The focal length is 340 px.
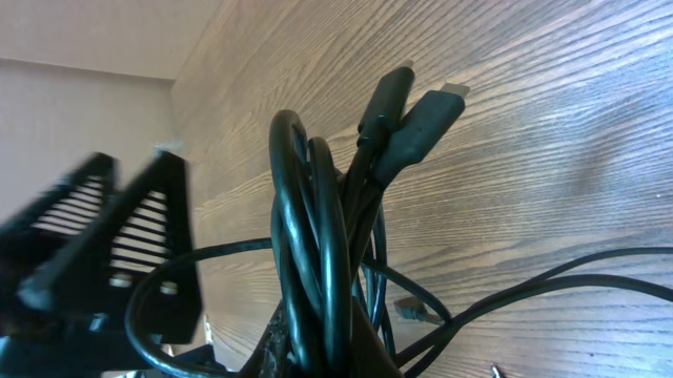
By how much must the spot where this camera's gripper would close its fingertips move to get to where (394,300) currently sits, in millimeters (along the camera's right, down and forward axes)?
(73, 101, 313)

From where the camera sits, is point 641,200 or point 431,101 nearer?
point 431,101

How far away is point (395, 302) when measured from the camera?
40.5 centimetres

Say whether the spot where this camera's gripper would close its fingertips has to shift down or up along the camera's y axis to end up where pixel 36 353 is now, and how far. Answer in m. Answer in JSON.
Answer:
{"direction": "down", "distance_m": 0.031}

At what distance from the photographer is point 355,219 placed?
0.081 meters

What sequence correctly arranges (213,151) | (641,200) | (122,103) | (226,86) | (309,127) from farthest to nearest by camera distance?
1. (122,103)
2. (213,151)
3. (226,86)
4. (309,127)
5. (641,200)

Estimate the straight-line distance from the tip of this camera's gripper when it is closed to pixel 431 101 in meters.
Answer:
0.067

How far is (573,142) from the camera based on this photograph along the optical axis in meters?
0.256

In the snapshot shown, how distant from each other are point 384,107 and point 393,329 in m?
0.373

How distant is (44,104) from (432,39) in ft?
3.140

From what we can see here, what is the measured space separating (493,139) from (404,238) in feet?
0.486

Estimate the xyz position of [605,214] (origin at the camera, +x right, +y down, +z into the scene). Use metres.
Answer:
(0.197, 0.020, 0.245)

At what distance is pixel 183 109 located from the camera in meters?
0.951

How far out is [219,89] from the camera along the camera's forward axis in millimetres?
747

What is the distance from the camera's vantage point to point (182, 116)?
0.964 meters

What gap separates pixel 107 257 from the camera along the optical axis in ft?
0.448

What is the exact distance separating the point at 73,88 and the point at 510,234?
1.056 meters

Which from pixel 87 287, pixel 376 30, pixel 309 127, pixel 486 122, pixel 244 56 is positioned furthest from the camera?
pixel 244 56

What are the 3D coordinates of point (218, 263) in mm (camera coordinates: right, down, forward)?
(-288, 190, 851)

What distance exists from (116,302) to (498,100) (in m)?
0.306

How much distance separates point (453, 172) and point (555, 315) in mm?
147

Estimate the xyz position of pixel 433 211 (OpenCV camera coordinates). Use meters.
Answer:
(0.104, 0.025, 0.356)

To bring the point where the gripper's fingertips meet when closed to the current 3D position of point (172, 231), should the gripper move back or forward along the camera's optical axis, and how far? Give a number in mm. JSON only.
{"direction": "forward", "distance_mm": 70}

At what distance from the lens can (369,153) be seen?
0.093 meters

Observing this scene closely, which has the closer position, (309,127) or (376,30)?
(376,30)

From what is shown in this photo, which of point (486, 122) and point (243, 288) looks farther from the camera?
point (243, 288)

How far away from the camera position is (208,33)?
0.765m
